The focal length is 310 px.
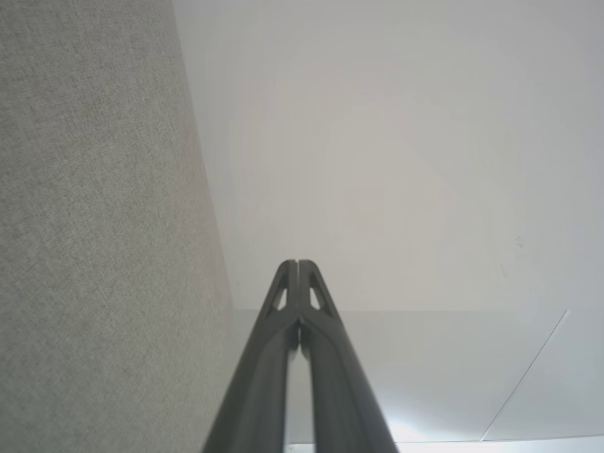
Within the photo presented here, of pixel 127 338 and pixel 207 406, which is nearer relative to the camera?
pixel 127 338

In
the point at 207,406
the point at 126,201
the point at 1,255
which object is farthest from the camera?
the point at 207,406

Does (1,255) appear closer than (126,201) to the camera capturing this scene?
Yes

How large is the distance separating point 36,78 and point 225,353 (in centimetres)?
40.3

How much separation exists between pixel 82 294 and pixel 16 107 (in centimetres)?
10.1

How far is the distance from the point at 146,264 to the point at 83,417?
0.100 metres

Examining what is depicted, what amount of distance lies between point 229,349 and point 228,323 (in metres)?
0.041

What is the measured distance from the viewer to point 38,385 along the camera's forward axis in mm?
146

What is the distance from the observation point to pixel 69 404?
163 millimetres

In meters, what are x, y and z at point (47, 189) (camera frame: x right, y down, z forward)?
(-0.126, -0.019, 0.149)

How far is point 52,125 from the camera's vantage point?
0.151m

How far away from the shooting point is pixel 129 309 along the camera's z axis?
21.2cm

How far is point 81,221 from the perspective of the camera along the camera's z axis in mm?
171

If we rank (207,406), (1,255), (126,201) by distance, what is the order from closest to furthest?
(1,255)
(126,201)
(207,406)

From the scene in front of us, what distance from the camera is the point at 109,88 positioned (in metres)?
0.193

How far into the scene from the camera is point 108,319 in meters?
0.192

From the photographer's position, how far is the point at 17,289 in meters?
0.135

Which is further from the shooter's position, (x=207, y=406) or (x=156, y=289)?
(x=207, y=406)

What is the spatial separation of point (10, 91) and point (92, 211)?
0.071 metres

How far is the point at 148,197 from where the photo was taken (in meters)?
0.235

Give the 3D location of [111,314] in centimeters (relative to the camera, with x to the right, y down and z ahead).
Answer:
(-12.0, 5.6, 19.4)

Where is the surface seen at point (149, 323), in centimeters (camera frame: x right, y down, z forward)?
(-11.6, 7.4, 23.4)

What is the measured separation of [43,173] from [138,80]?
0.377 ft
